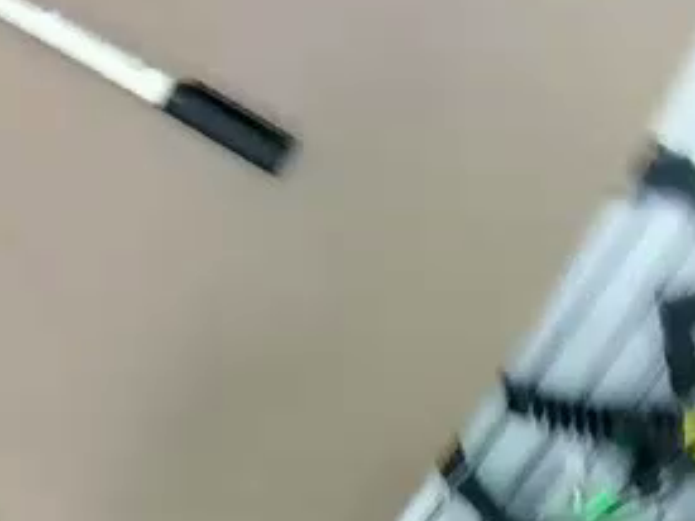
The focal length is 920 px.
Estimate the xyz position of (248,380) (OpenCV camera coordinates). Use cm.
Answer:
(-3.8, 4.6, 34.8)

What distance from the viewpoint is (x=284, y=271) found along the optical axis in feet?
1.116

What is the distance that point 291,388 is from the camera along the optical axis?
0.349 meters

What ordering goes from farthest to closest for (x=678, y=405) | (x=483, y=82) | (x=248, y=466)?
1. (x=678, y=405)
2. (x=248, y=466)
3. (x=483, y=82)

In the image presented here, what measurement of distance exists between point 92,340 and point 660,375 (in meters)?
0.320

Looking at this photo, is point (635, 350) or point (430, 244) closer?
point (430, 244)

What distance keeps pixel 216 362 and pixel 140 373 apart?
1.19 inches

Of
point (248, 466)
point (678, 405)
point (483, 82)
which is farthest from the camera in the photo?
point (678, 405)

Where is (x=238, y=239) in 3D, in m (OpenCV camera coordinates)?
(-0.040, -0.008, 0.337)

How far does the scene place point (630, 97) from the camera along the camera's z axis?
330 mm

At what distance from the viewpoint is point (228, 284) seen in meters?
0.341

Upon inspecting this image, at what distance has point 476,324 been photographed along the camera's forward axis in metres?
0.346

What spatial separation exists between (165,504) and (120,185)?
13.0 centimetres

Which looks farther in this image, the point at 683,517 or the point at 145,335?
the point at 683,517

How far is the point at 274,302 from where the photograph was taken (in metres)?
0.342

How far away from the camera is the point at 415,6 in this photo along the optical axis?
323 millimetres

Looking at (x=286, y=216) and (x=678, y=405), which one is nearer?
(x=286, y=216)

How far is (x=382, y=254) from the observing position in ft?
1.115

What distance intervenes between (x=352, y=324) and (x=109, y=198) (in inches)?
4.05

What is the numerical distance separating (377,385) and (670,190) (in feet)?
0.697

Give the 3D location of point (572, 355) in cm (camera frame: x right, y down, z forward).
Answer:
(12.6, 5.2, 49.9)

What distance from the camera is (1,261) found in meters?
0.336
